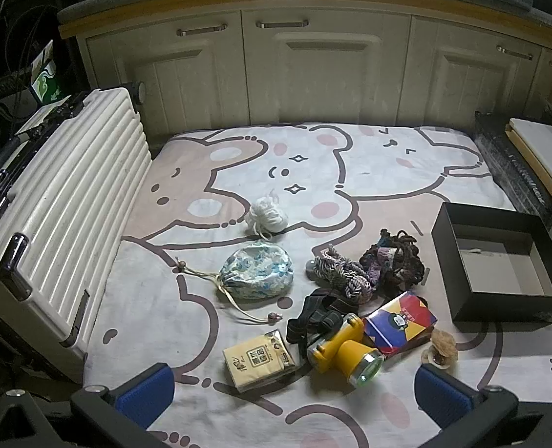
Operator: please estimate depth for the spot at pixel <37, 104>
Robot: 655 mm
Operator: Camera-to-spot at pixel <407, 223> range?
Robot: 591 mm
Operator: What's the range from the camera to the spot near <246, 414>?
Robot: 380 mm
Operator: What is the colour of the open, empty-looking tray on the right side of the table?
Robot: Black
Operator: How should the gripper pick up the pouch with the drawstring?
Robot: It should grasp the pouch gently by its fabric body, taking care that the trailing cord does not snag on nearby items.
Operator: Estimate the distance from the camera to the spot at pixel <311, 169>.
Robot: 708 mm
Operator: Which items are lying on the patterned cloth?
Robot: A floral pouch, a white bundle, dark bunched items, a black strapped item, small boxes, a yellow object, a tan bunched item and a tray
